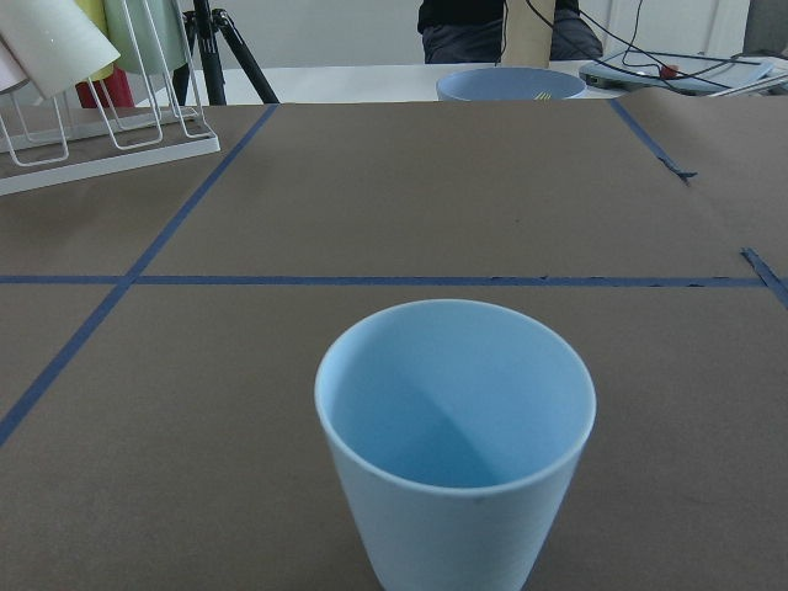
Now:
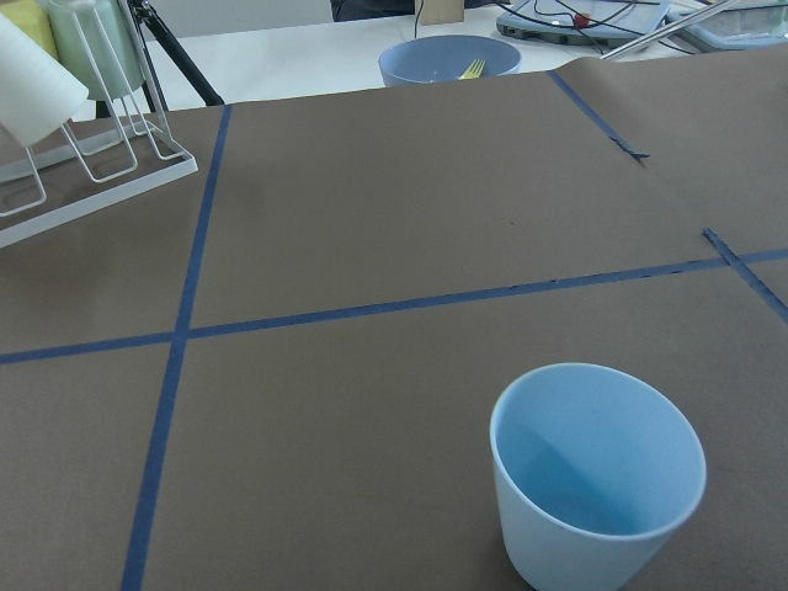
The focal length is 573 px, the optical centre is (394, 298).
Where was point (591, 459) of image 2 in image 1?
[493, 443]
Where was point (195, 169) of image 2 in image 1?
[217, 149]
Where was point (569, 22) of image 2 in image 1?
[655, 73]
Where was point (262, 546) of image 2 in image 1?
[101, 488]
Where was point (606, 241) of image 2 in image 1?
[619, 248]
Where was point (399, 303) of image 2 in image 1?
[362, 278]
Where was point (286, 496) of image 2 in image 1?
[151, 443]
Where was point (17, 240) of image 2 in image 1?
[29, 189]
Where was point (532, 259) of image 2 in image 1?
[526, 255]
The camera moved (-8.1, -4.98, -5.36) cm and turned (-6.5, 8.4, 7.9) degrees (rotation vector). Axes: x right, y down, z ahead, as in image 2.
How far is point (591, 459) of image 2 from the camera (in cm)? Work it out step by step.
Same point in image 1: (493, 443)
Lens distortion: small
With the camera's turn undone = (493, 443) rotated by (6.5, -8.4, -7.9) degrees = (421, 365)
Parallax in x = 421 − 591 = -170 px
Pixels from centre = 421 − 394 = 27 px
Depth = (focal length × move right − pixels from centre × move ahead) / parallax = (573 × (-8.1) − 27 × (-5.36)) / (-170) = (-4641.3 − (-144.72)) / (-170) = -4496.58 / (-170) = 26.5 cm
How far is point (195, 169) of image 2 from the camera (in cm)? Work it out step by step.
Same point in image 1: (217, 149)
Lens distortion: small
With the camera's turn undone = (217, 149) rotated by (6.5, -8.4, -7.9) degrees = (86, 100)
Parallax in x = 86 − 195 = -109 px
Pixels from centre = 86 − 394 = -308 px
Depth = (focal length × move right − pixels from centre × move ahead) / parallax = (573 × (-8.1) − (-308) × (-5.36)) / (-109) = (-4641.3 − 1650.88) / (-109) = -6292.18 / (-109) = 57.7 cm
